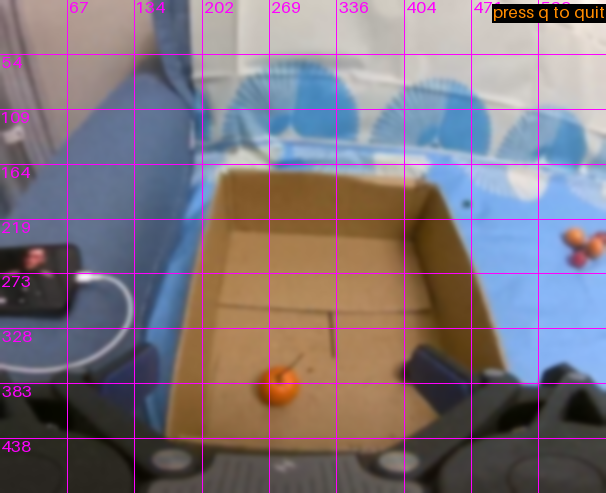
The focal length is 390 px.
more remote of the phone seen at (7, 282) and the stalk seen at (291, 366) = stalk
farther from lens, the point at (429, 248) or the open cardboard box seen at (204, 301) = point at (429, 248)
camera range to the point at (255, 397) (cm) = 38
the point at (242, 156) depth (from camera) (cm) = 73
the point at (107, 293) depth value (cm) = 33
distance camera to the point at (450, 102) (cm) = 72
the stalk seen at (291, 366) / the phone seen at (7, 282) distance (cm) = 29
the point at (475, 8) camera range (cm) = 61
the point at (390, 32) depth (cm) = 64
